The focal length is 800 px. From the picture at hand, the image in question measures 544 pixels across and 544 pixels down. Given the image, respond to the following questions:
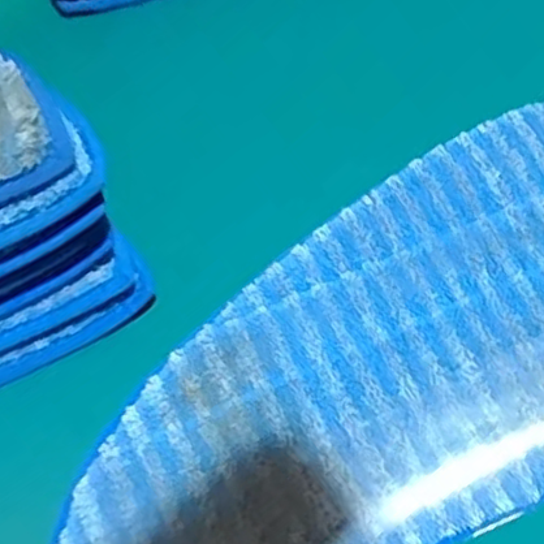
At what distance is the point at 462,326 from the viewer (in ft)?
1.036

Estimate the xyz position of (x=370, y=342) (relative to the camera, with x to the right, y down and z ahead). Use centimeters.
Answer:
(4.0, 2.9, 31.9)

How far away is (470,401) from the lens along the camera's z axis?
30.2 centimetres

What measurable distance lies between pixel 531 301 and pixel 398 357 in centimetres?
6.0

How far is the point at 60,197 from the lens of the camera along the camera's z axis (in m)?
0.330

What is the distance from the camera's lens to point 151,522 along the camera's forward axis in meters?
0.298

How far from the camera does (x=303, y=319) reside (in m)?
0.327

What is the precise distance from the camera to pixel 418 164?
0.357 metres

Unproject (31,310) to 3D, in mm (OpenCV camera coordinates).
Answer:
(-105, 18, 377)

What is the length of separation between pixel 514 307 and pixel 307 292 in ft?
0.280

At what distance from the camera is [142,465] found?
0.308m

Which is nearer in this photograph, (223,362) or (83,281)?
(223,362)

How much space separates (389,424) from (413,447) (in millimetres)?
13

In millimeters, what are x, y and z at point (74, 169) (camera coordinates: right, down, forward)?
(-74, -39, 329)

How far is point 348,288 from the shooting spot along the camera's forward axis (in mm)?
331

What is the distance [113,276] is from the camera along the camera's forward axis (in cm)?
38.0

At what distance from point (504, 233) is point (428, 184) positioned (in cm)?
4.1

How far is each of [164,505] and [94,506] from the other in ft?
0.085
